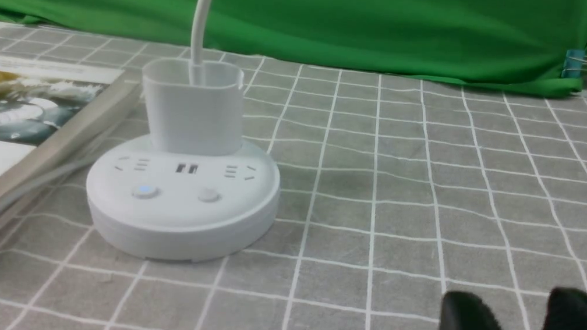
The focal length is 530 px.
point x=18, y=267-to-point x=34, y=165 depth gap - 53 millimetres
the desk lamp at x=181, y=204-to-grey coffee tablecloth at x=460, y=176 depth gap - 114 millimetres
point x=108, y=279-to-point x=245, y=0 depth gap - 323 millimetres
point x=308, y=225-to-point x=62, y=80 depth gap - 84 millimetres
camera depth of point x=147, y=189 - 356 millimetres
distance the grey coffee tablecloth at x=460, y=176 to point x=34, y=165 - 340 millimetres
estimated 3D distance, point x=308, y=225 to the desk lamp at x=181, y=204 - 94 millimetres
